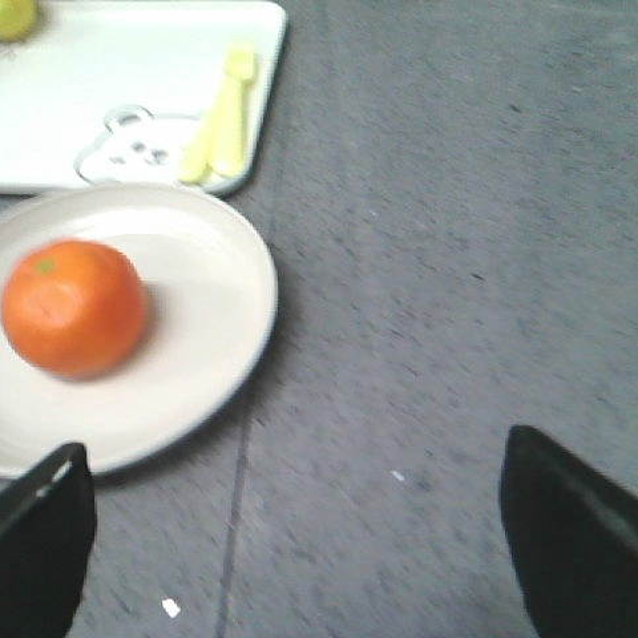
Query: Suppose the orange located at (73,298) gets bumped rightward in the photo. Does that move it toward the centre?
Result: yes
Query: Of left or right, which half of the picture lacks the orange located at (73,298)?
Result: right
